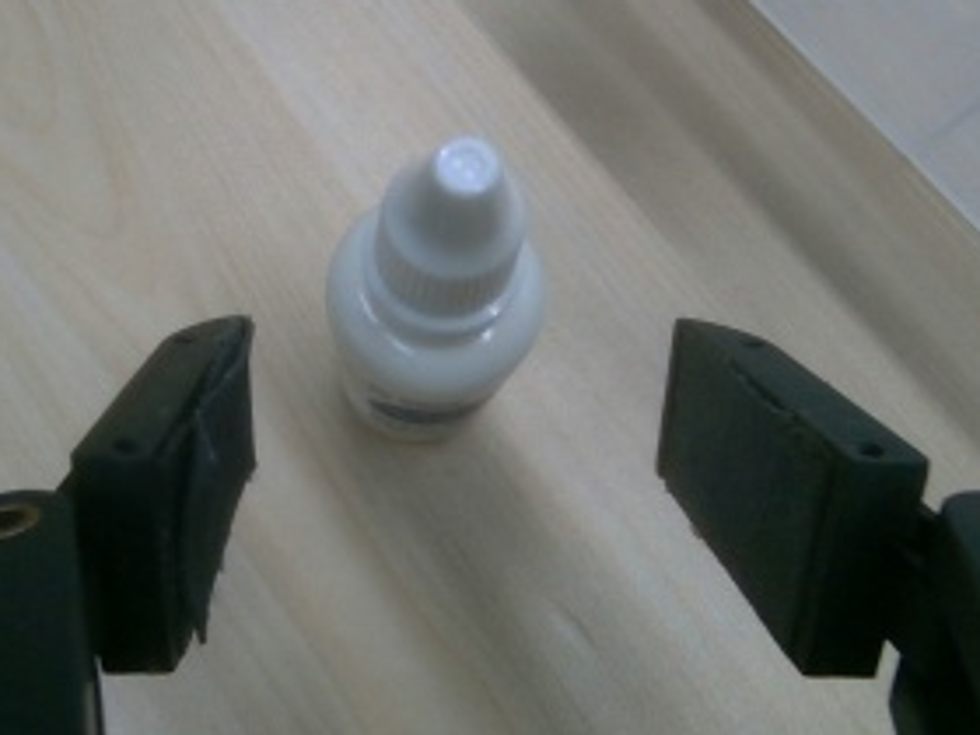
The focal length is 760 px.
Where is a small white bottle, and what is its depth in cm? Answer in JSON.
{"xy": [435, 274], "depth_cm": 8.7}
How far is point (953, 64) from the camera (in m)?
0.175
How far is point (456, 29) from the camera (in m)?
0.175
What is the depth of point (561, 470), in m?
0.148
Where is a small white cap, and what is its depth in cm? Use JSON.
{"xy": [453, 218], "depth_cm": 8.0}
